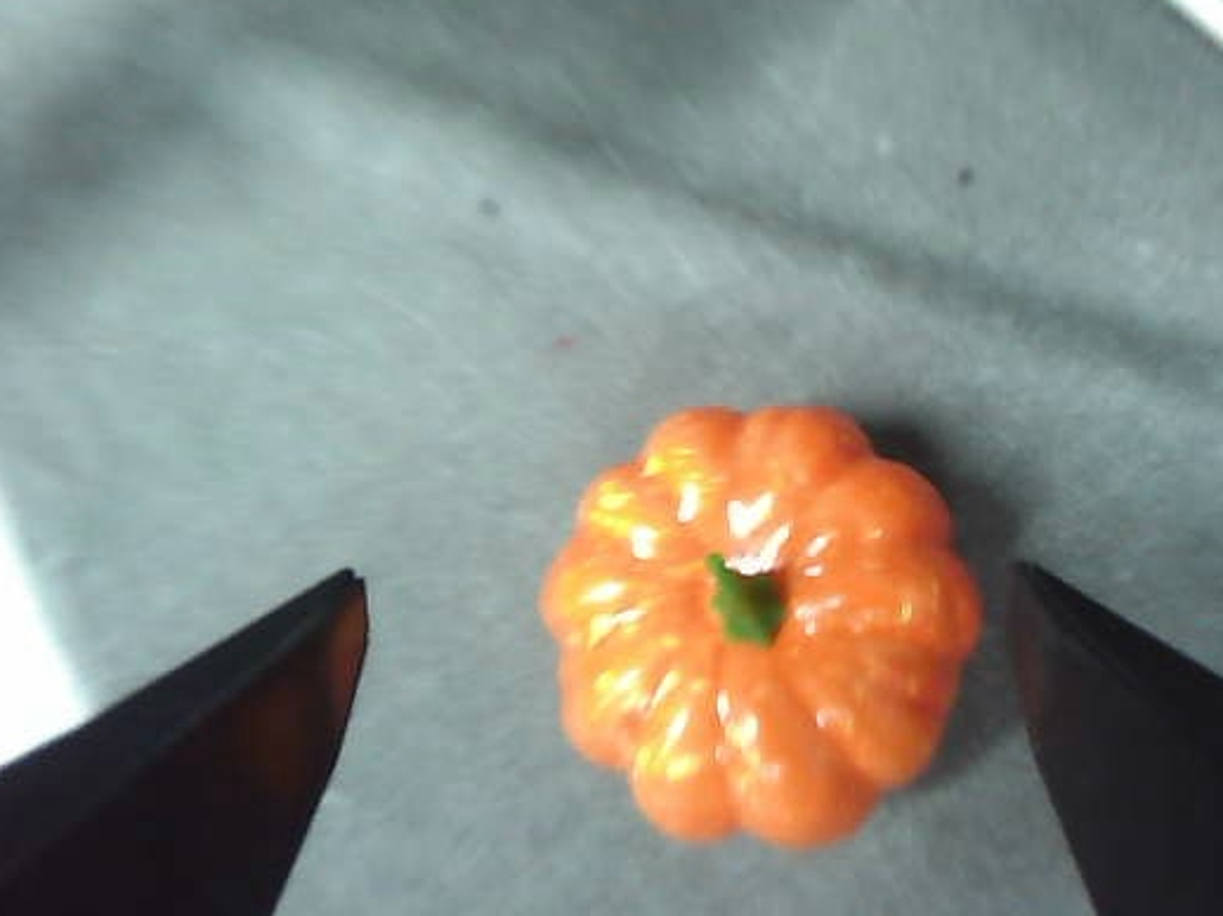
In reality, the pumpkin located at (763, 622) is 7.2 centimeters wide.
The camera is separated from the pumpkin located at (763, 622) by 17.1 centimeters.
